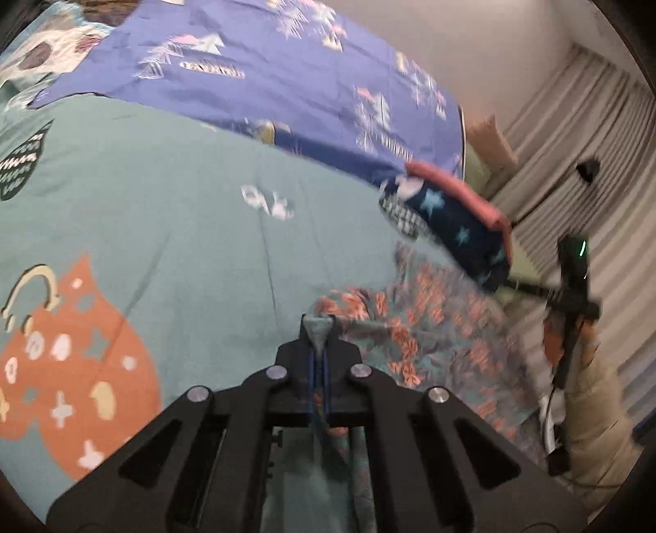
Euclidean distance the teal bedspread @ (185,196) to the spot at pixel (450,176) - 44.5 centimetres.
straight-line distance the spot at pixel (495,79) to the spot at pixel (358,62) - 99.9 centimetres.
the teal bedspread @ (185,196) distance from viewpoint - 16.7 centimetres.
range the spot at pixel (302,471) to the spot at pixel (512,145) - 189.5 centimetres.
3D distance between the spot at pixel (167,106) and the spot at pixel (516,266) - 138.9 centimetres.
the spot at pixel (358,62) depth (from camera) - 69.8 centimetres.
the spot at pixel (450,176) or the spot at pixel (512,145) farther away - The spot at pixel (512,145).
